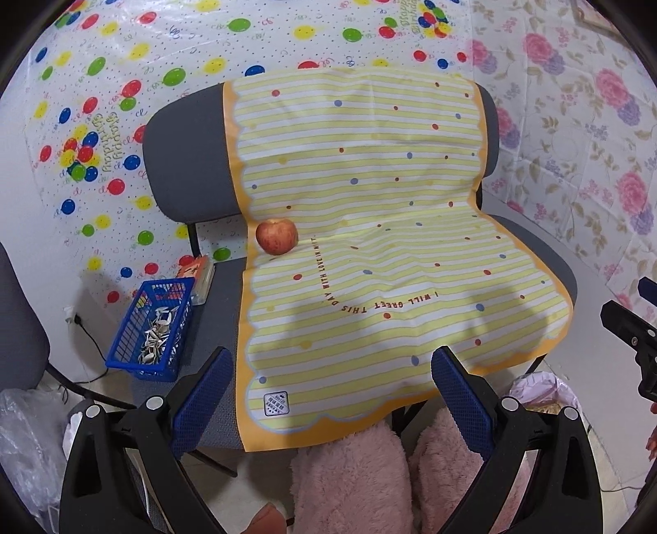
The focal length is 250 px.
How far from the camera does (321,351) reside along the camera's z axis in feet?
1.01

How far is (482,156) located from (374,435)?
628 mm

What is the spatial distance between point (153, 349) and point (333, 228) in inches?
16.31

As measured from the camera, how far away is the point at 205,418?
77mm

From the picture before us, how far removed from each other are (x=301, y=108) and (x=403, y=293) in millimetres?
369

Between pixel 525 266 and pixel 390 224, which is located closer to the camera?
pixel 525 266

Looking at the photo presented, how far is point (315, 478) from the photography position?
23.5cm

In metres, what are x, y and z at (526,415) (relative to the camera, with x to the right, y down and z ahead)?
(0.061, 0.043, 0.053)

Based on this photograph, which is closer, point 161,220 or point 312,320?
point 312,320

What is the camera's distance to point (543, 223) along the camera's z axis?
575 mm

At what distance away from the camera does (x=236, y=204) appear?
462mm

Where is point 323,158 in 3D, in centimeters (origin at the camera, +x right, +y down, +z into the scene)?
(-1.3, -22.5, 43.1)

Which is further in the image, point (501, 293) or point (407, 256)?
point (407, 256)

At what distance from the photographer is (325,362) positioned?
29.6cm

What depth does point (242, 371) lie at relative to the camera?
0.29 meters

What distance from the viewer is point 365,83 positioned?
1.264ft

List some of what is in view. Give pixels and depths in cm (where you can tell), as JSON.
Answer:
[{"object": "booklet", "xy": [197, 271]}, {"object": "blue basket", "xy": [154, 329], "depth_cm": 32.2}, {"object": "yellow striped cloth", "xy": [370, 247], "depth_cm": 47.9}, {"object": "clear bag", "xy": [25, 444]}, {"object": "red apple", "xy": [276, 236], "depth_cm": 45.4}]

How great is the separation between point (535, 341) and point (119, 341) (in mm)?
617
